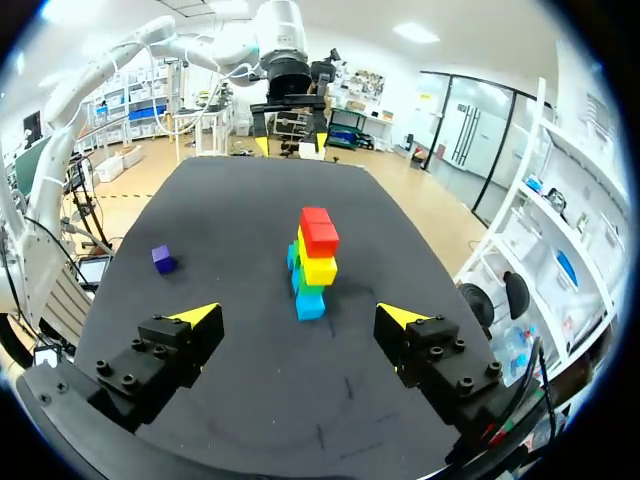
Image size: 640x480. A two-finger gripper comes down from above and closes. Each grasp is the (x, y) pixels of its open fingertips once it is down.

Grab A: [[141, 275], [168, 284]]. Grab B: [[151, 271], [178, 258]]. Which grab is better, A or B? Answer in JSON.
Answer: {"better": "B", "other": "misses"}

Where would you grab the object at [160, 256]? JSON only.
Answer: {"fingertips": [[151, 268], [178, 258]]}

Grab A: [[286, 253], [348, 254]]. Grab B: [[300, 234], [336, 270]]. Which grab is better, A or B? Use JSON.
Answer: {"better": "A", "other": "finger_hits_object"}

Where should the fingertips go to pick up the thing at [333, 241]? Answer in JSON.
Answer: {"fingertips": [[290, 245], [339, 245]]}

